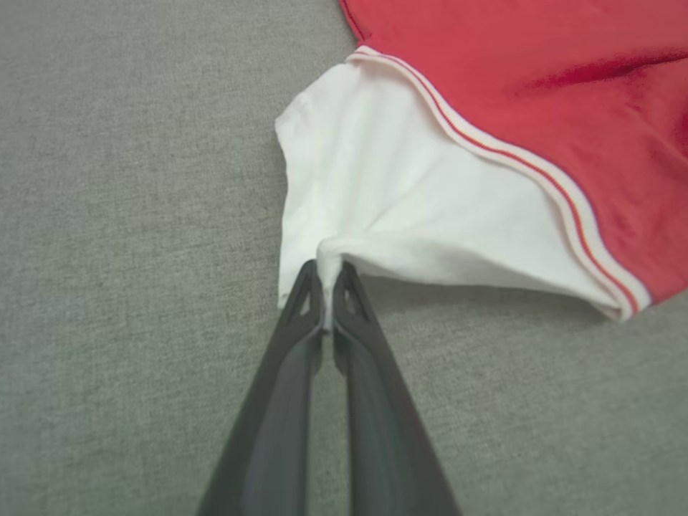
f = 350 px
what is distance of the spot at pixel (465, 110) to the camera 172 mm.
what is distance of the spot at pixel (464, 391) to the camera 124 mm.
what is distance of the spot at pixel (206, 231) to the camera 132 mm.
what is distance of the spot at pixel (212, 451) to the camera 105 mm.
